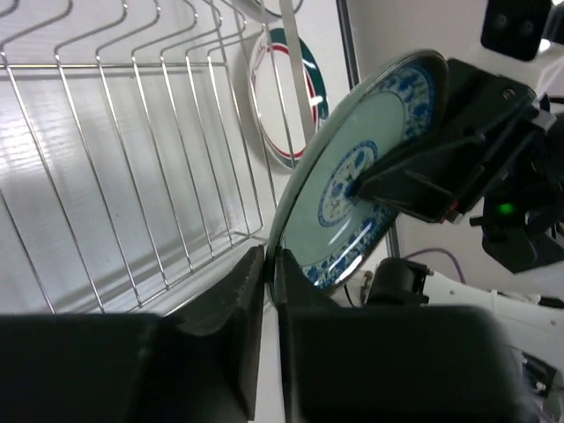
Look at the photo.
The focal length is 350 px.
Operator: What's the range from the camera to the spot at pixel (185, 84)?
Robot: 14.1 in.
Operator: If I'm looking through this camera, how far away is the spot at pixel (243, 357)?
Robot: 3.6 in.
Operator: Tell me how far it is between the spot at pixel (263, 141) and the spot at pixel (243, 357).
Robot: 15.2 in.
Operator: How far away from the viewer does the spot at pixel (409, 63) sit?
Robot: 6.0 in.
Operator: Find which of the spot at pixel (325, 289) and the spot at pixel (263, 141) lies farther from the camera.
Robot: The spot at pixel (263, 141).
